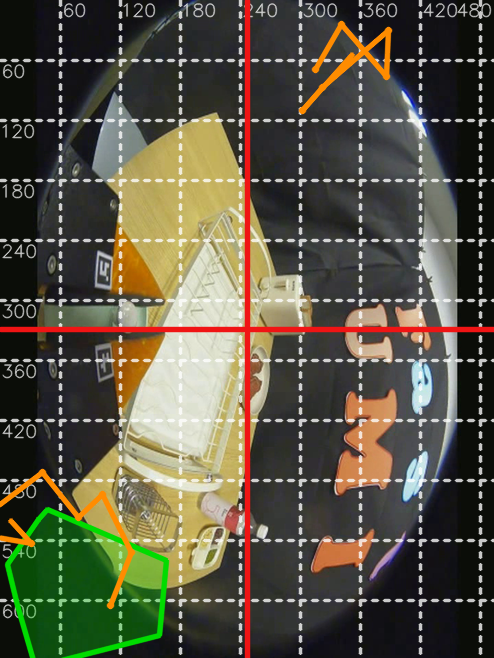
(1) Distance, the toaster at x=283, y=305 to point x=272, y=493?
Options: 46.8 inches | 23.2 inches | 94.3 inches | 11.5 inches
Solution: 23.2 inches
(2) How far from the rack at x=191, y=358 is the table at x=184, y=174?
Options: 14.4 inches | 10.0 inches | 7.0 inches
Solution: 14.4 inches
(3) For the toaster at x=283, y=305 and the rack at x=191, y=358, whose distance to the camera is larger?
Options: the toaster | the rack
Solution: the toaster
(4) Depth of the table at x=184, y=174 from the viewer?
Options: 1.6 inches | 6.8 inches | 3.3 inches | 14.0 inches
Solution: 14.0 inches
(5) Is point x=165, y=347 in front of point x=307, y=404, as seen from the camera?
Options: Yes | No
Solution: Yes
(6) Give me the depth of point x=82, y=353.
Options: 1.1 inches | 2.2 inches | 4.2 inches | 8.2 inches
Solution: 2.2 inches
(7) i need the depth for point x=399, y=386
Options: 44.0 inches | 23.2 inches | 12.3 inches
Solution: 23.2 inches
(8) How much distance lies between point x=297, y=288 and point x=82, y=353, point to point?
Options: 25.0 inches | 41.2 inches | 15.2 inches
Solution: 25.0 inches
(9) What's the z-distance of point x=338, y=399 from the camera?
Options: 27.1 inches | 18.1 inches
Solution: 27.1 inches
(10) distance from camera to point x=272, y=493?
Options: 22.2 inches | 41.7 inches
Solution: 22.2 inches
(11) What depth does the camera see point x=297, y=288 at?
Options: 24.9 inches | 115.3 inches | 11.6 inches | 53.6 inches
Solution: 24.9 inches
